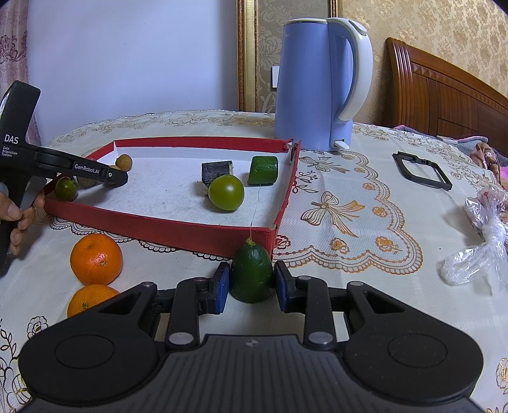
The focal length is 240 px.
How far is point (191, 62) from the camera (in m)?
0.843
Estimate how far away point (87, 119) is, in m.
0.943
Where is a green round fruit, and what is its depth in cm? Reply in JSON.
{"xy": [226, 192], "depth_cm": 22.2}
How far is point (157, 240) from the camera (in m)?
0.193
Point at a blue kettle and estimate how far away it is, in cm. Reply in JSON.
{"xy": [314, 86], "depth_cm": 32.9}
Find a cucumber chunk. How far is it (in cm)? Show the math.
Position in the image: (262, 171)
Edges: (262, 156), (262, 186)
Span in pixels = 186 - 156 = 30 px
Real span ≈ 3.4 cm
Distance from the camera = focal length · real span / span in pixels = 240 · 3.4 / 30 = 27.2 cm
